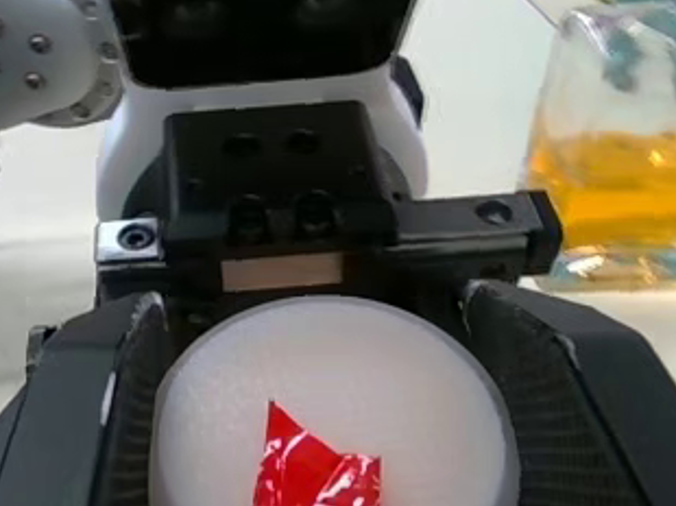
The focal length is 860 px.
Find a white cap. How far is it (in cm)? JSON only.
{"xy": [369, 376], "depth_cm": 8.9}
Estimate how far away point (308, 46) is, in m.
0.116
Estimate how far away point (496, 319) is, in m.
0.095
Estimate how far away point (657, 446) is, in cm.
6.5
